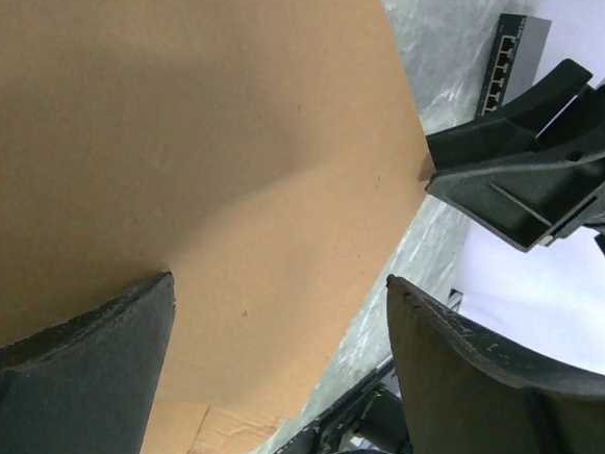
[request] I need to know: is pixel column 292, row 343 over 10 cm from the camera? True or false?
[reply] True
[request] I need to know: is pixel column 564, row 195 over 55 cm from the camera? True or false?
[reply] False
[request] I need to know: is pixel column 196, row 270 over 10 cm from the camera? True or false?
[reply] True
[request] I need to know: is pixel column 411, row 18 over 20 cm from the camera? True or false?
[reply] True
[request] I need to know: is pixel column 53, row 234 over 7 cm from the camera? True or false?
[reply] True
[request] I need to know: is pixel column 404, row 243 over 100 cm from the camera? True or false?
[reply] False
